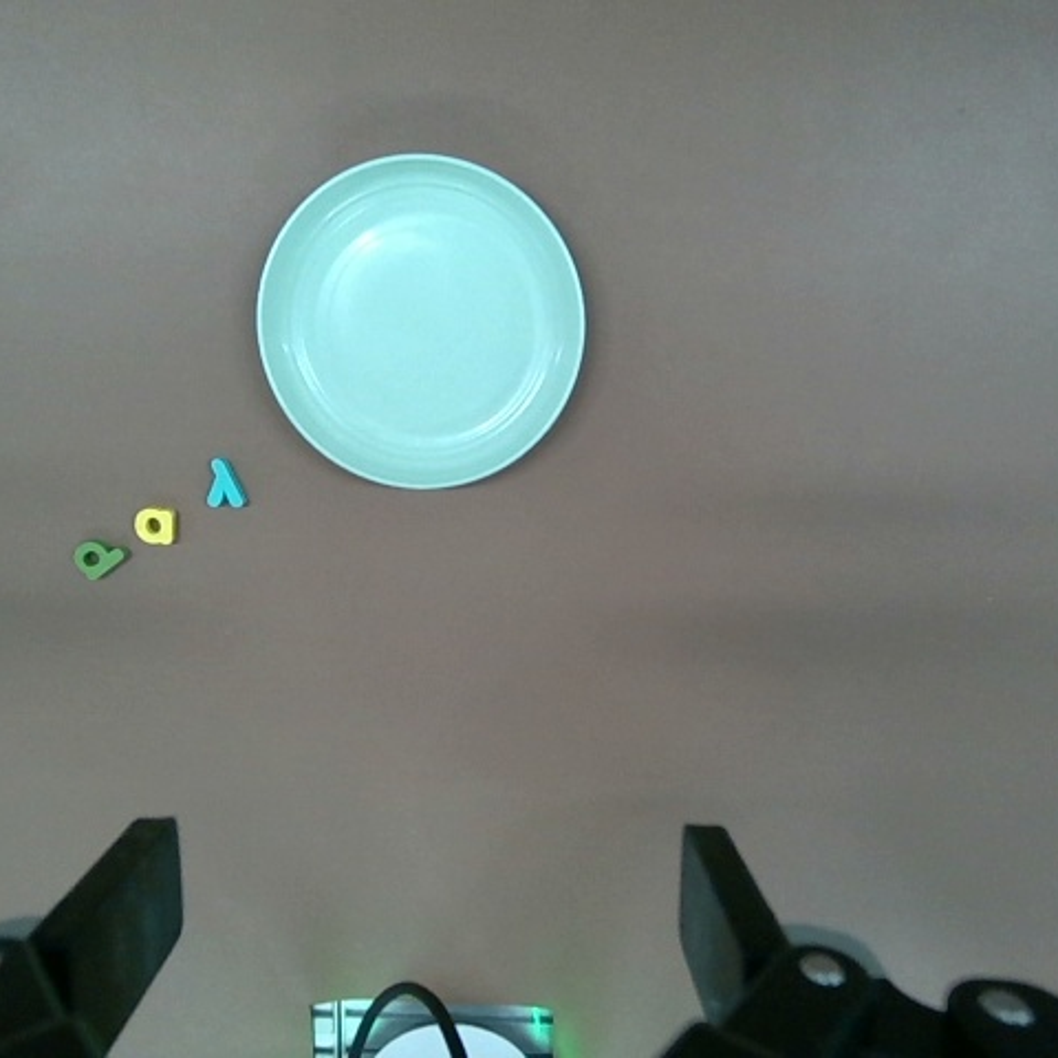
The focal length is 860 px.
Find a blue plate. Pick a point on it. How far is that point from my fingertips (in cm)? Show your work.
Where the fingertips would meet: pixel (438, 842), depth: about 16.4 cm
Blue plate: pixel (417, 318), depth: about 53.3 cm
Ahead = object depth - fingertip depth = 53.3 - 16.4 = 36.9 cm
Right of the fingertips: about -3.7 cm
Down from the fingertips: about -19.3 cm
Total distance = sqrt(ahead^2 + right^2 + down^2) = sqrt(36.9^2 + (-3.7)^2 + (-19.3)^2) = 41.8 cm
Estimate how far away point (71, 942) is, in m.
0.113
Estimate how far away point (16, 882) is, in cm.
66.0
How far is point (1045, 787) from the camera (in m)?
0.625
